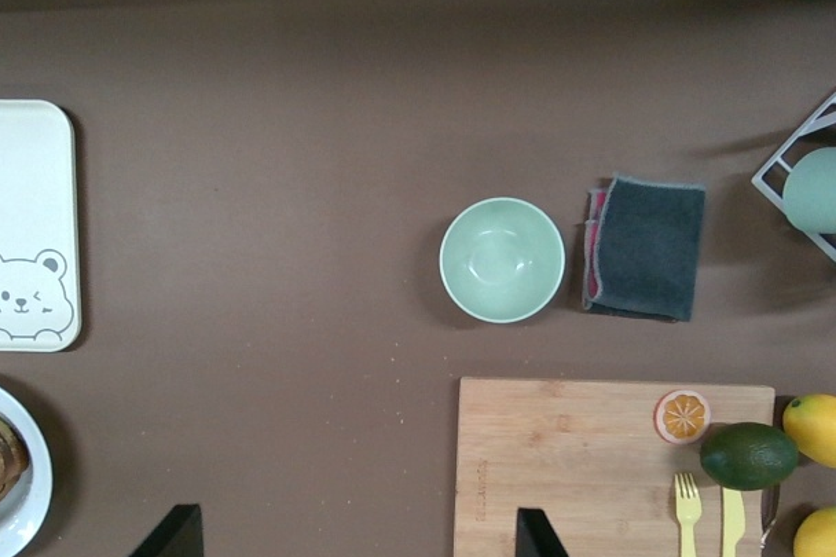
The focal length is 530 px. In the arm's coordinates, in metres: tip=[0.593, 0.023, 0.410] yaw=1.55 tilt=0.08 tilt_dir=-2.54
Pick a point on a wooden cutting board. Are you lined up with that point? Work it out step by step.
Wooden cutting board: at (571, 449)
Spot straight below the gripper: (403, 361)
Error right in the image: about 0.177 m
Error up in the image: about -0.092 m
Image right, in the arm's axes = (cos(yaw), sin(yaw)) = (cos(1.55), sin(1.55)) = (0.021, 1.000)
Image up, in the arm's axes = (-sin(yaw), cos(yaw)) = (-1.000, 0.021)
Move = error right * image right + error up * image up = 0.177 * (0.021, 1.000) + (-0.092) * (-1.000, 0.021) = (0.096, 0.175) m
Target = tip + move = (0.593, 0.023) + (0.096, 0.175) = (0.689, 0.198) m
Distance to move = sqrt(0.096^2 + 0.175^2) = 0.200 m
Lined up (within 0.02 m)? 0.200 >= 0.02, so no
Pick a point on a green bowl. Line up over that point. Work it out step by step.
Green bowl: at (501, 256)
Spot straight below the gripper: (403, 361)
Error right in the image: about 0.103 m
Error up in the image: about 0.111 m
Image right, in the arm's axes = (cos(yaw), sin(yaw)) = (cos(1.55), sin(1.55)) = (0.021, 1.000)
Image up, in the arm's axes = (-sin(yaw), cos(yaw)) = (-1.000, 0.021)
Move = error right * image right + error up * image up = 0.103 * (0.021, 1.000) + 0.111 * (-1.000, 0.021) = (-0.109, 0.105) m
Target = tip + move = (0.593, 0.023) + (-0.109, 0.105) = (0.484, 0.128) m
Distance to move = sqrt((-0.109)^2 + 0.105^2) = 0.151 m
Lined up to begin with (within 0.02 m)? 0.151 >= 0.02, so no
